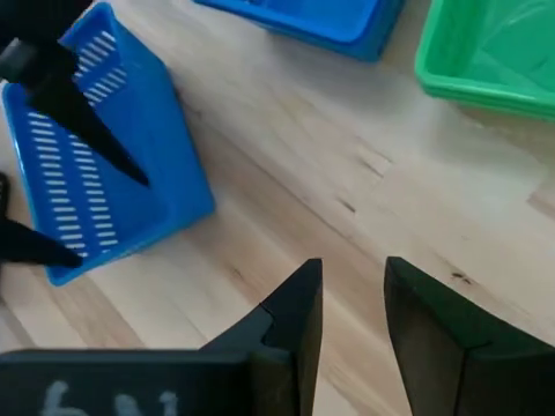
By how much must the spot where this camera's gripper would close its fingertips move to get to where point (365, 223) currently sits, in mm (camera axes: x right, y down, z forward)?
(31, -10, 116)

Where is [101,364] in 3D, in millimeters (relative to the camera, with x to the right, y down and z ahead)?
(-16, 14, 36)

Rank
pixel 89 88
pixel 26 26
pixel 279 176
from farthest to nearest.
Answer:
pixel 89 88 > pixel 279 176 > pixel 26 26

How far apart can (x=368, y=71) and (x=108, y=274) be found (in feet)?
0.834

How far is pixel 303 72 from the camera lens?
0.816 ft

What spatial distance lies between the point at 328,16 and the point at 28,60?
166mm

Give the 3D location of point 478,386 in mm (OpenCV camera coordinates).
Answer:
(30, 27, 53)

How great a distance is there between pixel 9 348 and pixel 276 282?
0.285 metres

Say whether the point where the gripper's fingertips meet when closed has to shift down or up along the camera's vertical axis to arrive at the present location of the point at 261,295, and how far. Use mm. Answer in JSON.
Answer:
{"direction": "down", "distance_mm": 39}

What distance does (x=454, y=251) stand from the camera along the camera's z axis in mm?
199

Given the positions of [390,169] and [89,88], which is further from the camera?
[89,88]

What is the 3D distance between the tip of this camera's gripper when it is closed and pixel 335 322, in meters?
0.132

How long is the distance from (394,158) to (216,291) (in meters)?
0.152

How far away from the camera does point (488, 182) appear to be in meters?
0.193

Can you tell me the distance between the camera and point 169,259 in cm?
29.0

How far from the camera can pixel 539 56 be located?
183 mm

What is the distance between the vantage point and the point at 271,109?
25.8 cm

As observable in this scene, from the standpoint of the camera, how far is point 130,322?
0.304m

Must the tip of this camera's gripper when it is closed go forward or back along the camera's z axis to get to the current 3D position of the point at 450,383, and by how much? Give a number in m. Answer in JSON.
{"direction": "back", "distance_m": 0.046}

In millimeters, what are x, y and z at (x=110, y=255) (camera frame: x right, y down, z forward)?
(-99, 29, 235)

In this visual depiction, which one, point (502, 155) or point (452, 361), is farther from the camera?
point (502, 155)

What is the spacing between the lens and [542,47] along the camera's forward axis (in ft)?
0.600

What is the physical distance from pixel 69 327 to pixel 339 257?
0.249 m

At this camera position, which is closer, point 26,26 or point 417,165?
point 26,26

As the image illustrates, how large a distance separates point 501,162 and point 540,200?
28 millimetres

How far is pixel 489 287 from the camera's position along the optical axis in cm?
19.0

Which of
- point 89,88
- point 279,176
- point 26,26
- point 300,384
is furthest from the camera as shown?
point 89,88
